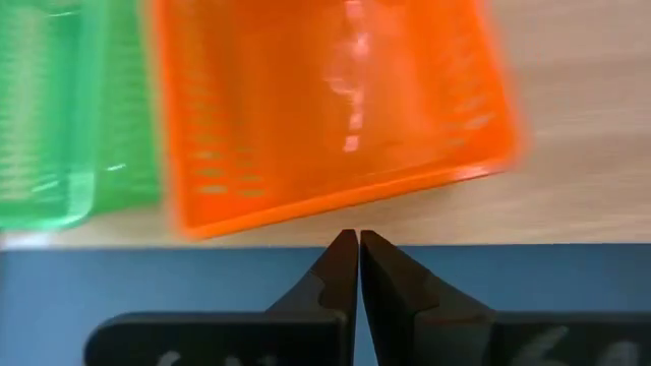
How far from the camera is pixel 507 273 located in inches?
6.89

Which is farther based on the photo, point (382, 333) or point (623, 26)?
point (623, 26)

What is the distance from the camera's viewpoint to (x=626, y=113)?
0.135 meters

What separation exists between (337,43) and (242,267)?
0.476 feet

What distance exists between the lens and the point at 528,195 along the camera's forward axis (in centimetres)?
13.9

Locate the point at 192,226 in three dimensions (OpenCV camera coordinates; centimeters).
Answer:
(-4.7, 1.4, 11.4)

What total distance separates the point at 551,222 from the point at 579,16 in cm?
9.1

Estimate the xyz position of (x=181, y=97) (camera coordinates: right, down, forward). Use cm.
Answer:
(-5.7, -3.5, 12.8)

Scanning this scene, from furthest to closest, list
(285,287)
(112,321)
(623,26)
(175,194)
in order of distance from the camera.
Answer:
(285,287), (623,26), (175,194), (112,321)

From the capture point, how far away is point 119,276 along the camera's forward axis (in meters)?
0.231

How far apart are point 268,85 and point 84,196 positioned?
0.093 metres

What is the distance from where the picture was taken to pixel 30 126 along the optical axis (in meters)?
0.190

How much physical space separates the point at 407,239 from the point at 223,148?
0.298ft

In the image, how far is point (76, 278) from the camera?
0.240 meters

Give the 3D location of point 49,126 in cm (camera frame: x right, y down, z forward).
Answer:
(-17.0, -3.6, 19.9)

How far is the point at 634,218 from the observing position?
13.0 cm

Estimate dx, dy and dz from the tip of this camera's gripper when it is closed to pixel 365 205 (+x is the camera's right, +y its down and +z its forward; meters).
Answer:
(0.007, -0.010, 0.045)

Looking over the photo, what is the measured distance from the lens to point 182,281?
22.0 cm

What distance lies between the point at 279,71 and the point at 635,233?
17.0cm

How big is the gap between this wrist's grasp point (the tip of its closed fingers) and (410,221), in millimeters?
48

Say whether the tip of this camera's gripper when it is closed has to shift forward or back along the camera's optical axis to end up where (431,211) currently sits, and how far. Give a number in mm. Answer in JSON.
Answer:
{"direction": "forward", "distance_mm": 38}

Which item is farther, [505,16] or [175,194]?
[505,16]

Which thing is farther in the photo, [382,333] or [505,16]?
[505,16]

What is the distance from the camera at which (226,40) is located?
164mm

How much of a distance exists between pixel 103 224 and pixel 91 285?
78mm

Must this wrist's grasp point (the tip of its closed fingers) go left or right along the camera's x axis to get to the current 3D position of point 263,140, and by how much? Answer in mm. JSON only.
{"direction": "left", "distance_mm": 42}

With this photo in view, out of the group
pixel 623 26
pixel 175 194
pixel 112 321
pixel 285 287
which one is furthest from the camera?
pixel 285 287
